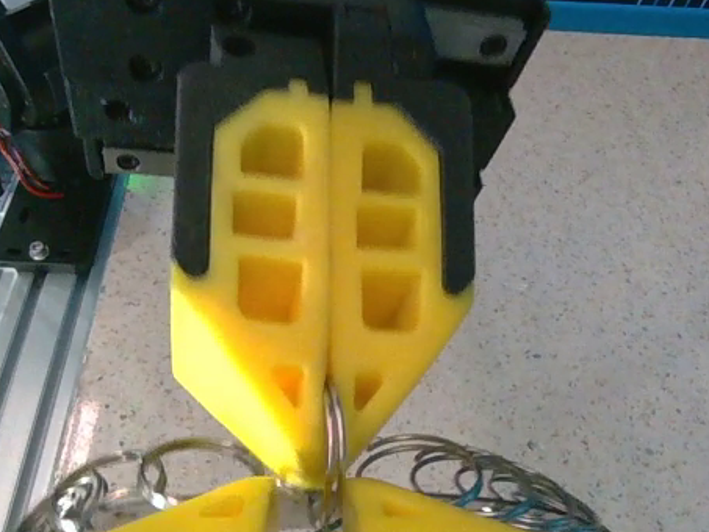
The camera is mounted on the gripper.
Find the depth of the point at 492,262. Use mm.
463 millimeters.
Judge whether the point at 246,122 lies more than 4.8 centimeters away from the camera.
Yes.
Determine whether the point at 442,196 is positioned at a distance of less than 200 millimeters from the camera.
Yes.
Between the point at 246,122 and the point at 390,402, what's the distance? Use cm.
5.1 centimeters.
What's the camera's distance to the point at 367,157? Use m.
0.109 meters.
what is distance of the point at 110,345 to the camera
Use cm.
38.4 centimeters.
